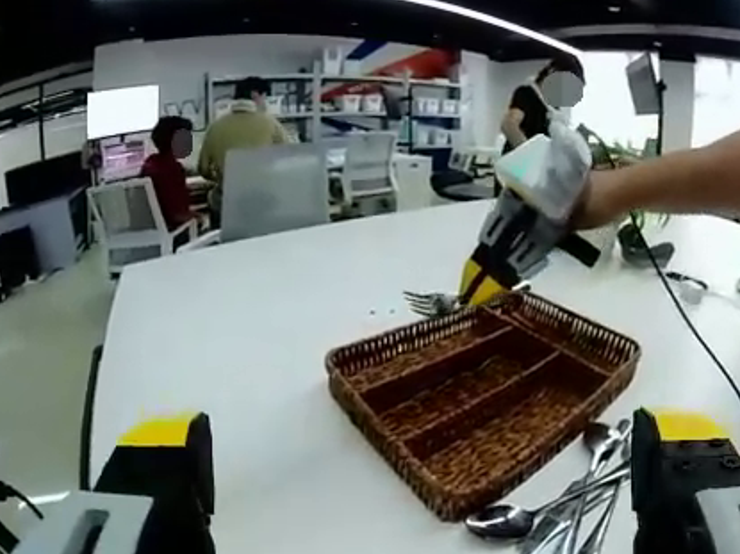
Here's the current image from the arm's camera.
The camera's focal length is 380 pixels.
**dist the spot at (100,326) to the spot at (152,212) (cm)? Roughly is fine. Return JSON.**
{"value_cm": 97}

**Report the depth value at the spot at (418,474). Measure in cm. Roughly is fine. Return JSON.**
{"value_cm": 29}

**Between the spot at (418,474) and the spot at (726,232), what's the distance (cm)? Roughly is fine. Return JSON.**
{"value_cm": 171}

**What depth does the camera see the spot at (726,232) at (cm)? Roughly is fine. Return JSON.**
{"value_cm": 105}

**Given 10 cm, is the spot at (325,540) nearer the camera than that? Return JSON.**
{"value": false}

